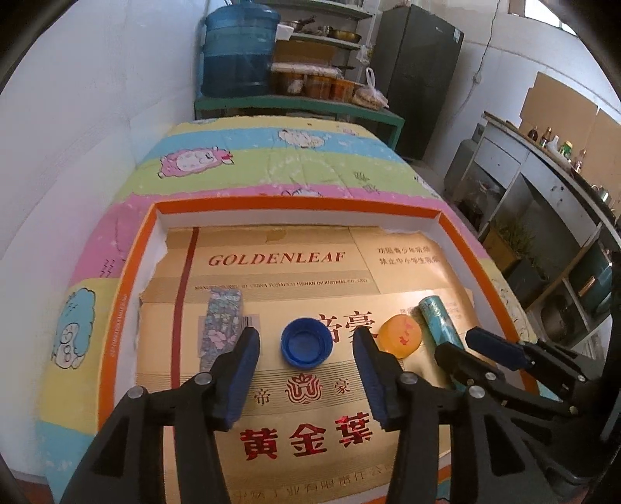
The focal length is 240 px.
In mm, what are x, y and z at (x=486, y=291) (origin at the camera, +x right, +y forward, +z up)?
(170, 180, -20)

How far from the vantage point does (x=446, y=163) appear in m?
1.718

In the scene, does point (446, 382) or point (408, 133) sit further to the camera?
point (408, 133)

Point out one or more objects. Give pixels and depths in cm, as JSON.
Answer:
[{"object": "orange cap", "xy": [399, 335], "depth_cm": 14.6}, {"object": "pastel cartoon blanket", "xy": [271, 170], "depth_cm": 29.6}, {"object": "floral lighter", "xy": [221, 323], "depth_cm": 12.4}, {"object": "blue bottle cap", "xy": [306, 347], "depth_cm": 13.7}]

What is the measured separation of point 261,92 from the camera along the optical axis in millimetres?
663

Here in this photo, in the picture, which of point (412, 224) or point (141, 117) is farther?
point (141, 117)

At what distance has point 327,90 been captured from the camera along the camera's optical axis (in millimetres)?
727

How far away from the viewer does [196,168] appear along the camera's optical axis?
0.929 ft

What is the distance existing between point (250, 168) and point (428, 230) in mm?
239

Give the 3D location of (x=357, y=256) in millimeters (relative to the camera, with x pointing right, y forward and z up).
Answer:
(44, 207, 12)

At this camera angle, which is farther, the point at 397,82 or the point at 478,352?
the point at 397,82

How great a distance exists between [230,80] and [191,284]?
82.3cm

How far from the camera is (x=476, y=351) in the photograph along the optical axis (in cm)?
14.6

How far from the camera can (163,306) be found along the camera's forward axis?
0.143m

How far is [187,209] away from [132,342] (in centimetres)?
12.1

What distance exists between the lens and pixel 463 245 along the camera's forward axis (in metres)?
0.209

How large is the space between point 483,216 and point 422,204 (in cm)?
120.4

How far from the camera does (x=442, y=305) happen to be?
169 mm
